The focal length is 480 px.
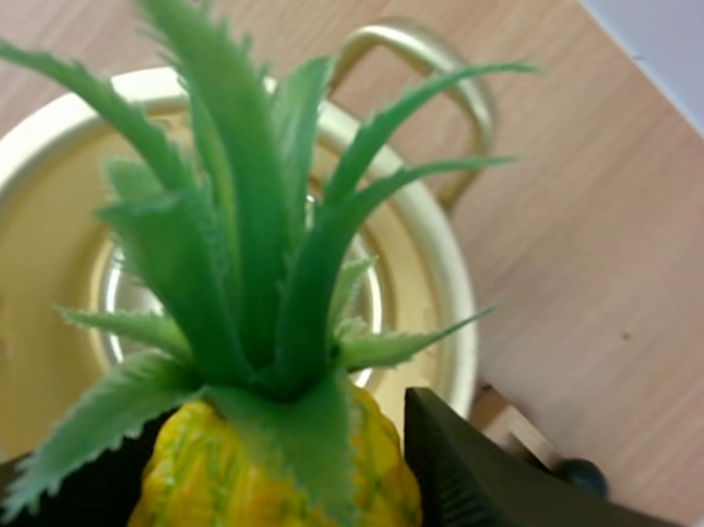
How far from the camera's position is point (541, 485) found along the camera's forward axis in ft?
0.217

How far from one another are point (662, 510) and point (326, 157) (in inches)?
9.20

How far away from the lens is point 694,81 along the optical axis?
0.689 feet

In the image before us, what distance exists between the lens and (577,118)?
21.4 cm

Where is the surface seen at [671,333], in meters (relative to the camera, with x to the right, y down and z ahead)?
(0.150, 0.033, 0.221)

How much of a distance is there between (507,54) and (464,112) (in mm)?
32

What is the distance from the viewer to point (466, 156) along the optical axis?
0.699 feet

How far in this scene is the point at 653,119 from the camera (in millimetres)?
215

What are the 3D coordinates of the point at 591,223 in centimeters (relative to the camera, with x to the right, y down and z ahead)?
(10.9, -1.8, 21.7)

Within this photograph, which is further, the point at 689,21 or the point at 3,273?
the point at 689,21

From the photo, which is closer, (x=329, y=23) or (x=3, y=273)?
(x=3, y=273)

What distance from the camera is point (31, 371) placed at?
0.542ft

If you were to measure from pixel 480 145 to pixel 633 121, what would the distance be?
0.232 feet

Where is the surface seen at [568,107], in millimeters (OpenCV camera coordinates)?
(97, -70, 214)

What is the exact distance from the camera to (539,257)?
217mm

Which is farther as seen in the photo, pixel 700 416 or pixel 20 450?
pixel 700 416

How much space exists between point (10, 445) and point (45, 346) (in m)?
0.038

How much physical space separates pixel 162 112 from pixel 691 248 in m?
0.230

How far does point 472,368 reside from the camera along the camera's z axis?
142 mm

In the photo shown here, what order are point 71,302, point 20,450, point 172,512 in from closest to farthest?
point 172,512
point 20,450
point 71,302

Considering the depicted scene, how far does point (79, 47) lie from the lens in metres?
0.206

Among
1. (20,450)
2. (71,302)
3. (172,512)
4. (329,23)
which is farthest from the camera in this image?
(329,23)

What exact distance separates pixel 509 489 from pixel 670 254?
0.202m
